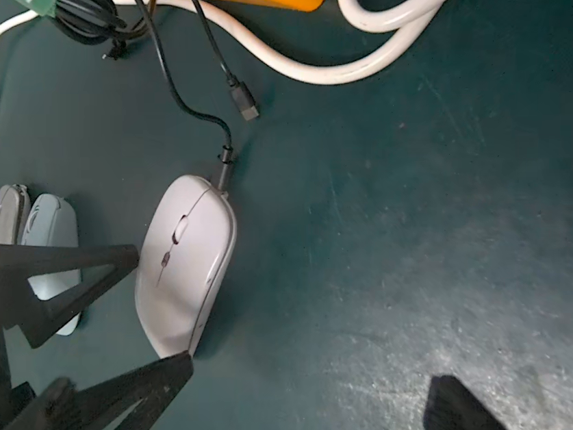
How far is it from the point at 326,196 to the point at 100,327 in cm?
23.7

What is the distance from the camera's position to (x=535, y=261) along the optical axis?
0.545 ft

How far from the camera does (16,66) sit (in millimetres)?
452

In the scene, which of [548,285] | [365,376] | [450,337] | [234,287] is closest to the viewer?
[548,285]

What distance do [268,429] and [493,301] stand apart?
0.135 metres

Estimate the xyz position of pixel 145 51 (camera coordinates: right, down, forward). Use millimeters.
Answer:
(-98, -107, 301)

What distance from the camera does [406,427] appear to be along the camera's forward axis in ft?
0.671

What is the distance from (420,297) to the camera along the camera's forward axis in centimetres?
19.4

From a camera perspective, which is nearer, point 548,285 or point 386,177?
point 548,285

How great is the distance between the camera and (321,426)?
23.2 centimetres

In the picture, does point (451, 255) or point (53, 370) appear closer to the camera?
point (451, 255)

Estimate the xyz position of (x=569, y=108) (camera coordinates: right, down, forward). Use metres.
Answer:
(0.090, -0.033, 0.154)

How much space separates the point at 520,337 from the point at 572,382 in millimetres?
17

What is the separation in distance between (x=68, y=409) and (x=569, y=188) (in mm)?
155

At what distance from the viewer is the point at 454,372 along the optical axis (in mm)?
189

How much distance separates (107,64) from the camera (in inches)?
13.15

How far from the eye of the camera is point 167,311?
0.270 m

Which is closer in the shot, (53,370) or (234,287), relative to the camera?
(234,287)

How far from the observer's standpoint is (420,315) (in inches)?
7.68

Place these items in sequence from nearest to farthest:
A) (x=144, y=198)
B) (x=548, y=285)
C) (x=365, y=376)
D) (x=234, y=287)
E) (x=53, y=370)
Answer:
(x=548, y=285)
(x=365, y=376)
(x=234, y=287)
(x=144, y=198)
(x=53, y=370)

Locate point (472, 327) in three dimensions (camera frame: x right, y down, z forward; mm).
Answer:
(66, 36, 183)

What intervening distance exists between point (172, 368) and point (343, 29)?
0.556 ft

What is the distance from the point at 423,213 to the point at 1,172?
486 mm
